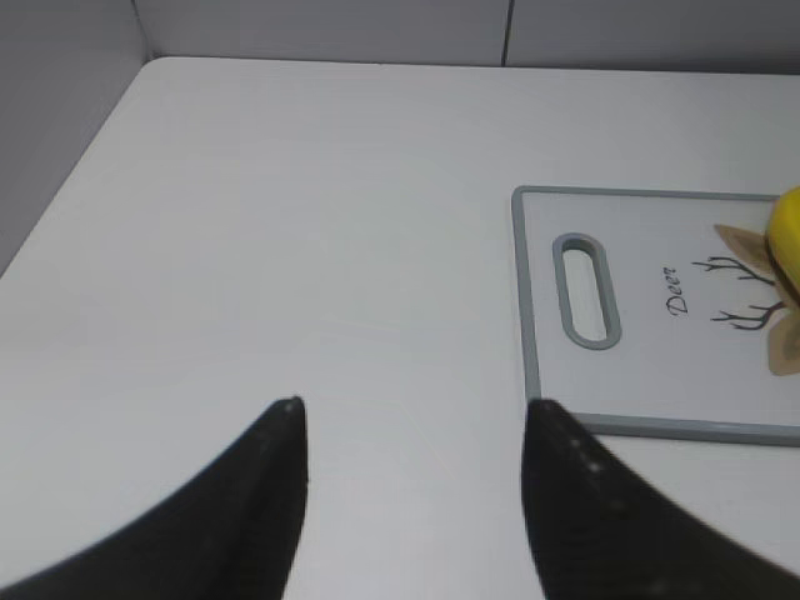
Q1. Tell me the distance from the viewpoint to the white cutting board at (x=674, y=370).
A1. 15.9 in

